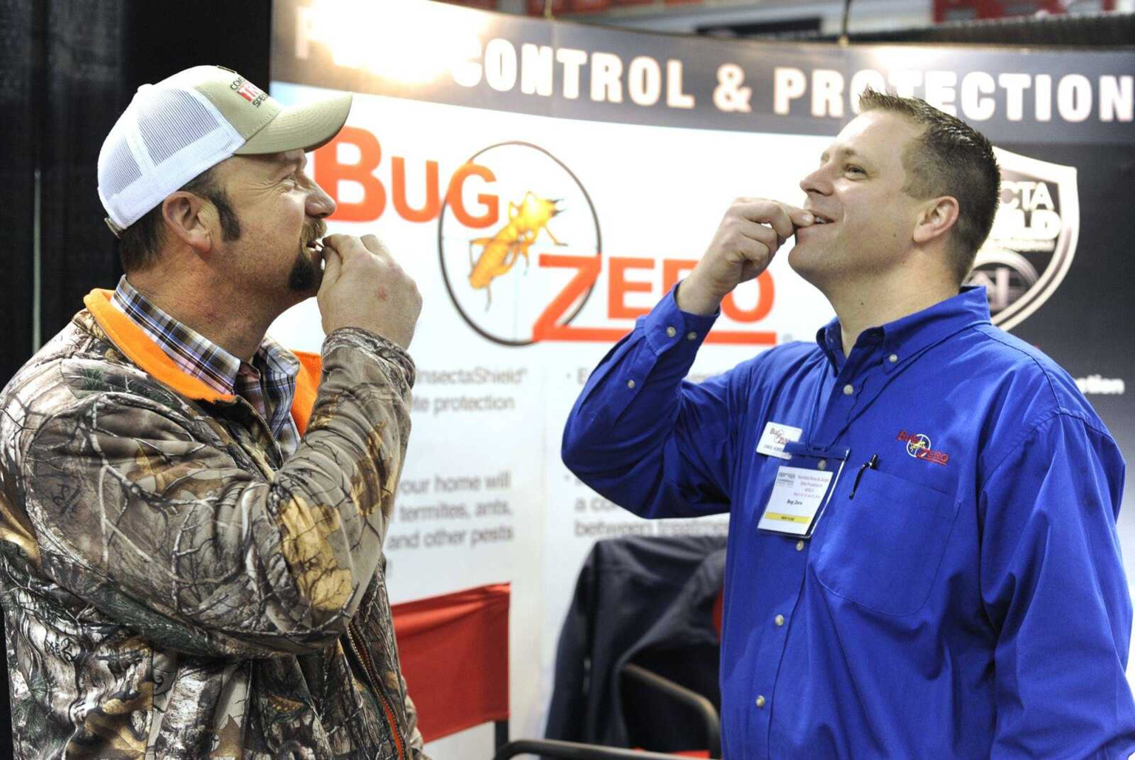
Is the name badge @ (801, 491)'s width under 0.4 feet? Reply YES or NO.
YES
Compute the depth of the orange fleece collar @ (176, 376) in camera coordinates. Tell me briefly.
In this image, the depth of the orange fleece collar @ (176, 376) is roughly 5.2 feet.
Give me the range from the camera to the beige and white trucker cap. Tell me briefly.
From the lens, the beige and white trucker cap is about 5.4 feet away.
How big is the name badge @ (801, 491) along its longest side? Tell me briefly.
The length of the name badge @ (801, 491) is about 0.3 feet.
